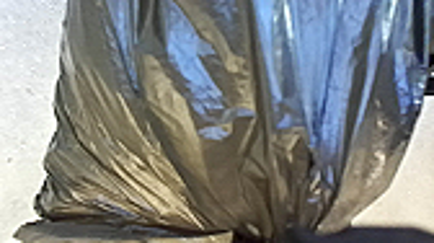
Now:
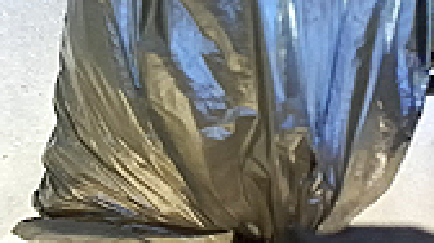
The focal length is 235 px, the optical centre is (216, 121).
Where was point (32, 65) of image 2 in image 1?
[37, 69]
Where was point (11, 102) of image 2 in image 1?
[17, 105]
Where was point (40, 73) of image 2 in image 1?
[44, 76]
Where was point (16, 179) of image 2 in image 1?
[21, 182]
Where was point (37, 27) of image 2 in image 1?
[42, 31]
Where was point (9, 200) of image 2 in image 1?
[14, 202]
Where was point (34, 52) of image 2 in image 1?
[39, 56]
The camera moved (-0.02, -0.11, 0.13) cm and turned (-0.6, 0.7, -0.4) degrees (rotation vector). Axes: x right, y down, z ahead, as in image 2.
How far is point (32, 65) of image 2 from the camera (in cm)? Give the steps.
Same point in image 1: (37, 69)
Lens distortion: small
Corrected for the turn = (37, 69) rotated by (0.6, -0.7, 0.4) degrees = (32, 65)
Shift in x = 32 - 32 = 0 px, too small to triangulate
Estimated depth: about 42.5 cm
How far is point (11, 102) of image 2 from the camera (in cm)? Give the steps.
Same point in image 1: (17, 105)
Lens distortion: small
Corrected for the turn = (17, 105) rotated by (0.6, -0.7, 0.4) degrees = (12, 101)
Shift in x = 12 - 11 = 1 px, too small to triangulate
Estimated depth: about 42.8 cm
